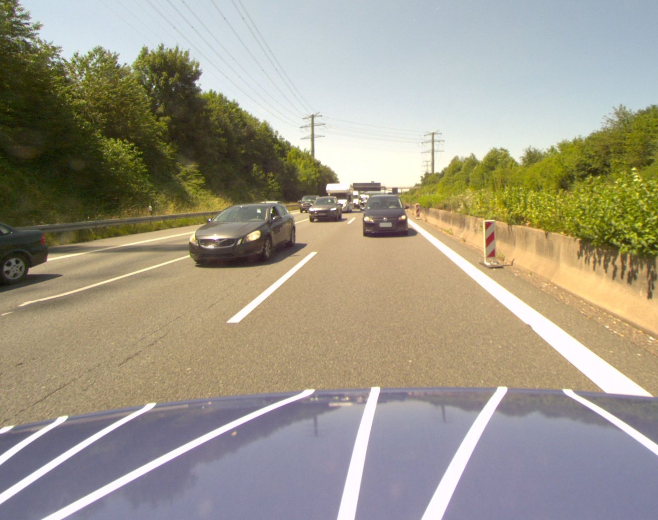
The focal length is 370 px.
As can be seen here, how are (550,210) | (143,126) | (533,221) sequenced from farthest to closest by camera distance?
1. (143,126)
2. (533,221)
3. (550,210)

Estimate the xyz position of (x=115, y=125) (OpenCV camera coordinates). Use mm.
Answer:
(-18417, -11929, 34049)

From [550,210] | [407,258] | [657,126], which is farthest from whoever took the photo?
[657,126]

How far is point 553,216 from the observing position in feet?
20.7

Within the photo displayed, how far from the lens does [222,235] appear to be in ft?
29.9

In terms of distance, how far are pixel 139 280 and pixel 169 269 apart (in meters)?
1.34

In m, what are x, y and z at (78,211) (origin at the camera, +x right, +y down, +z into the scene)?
(-12.92, -2.73, 21.39)

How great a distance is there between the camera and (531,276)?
21.7ft

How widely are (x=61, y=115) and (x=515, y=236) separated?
25.0m

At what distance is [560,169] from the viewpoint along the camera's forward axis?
157ft

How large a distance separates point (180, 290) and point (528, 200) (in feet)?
24.8

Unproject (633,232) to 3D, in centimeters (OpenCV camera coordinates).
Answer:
(342, -29, 379)

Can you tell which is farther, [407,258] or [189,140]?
[189,140]

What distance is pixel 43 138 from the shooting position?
2300 cm

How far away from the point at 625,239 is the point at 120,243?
1762 centimetres

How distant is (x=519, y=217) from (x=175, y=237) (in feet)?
51.1

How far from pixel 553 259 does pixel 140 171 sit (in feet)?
91.1

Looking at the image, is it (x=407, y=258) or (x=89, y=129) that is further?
(x=89, y=129)

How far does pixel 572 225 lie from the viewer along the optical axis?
17.9 feet

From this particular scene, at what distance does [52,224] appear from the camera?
19.0m

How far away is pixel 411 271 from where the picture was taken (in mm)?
8048

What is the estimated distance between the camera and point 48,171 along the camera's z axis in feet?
78.9

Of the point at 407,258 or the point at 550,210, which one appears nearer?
the point at 550,210
